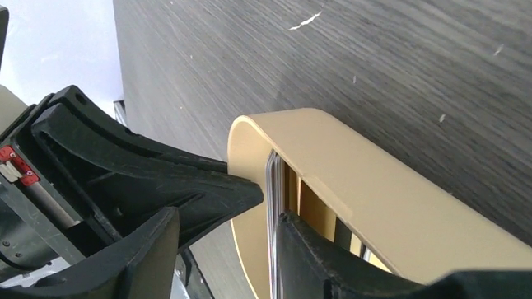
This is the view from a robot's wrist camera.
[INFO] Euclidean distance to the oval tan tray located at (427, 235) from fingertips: 7.6 centimetres
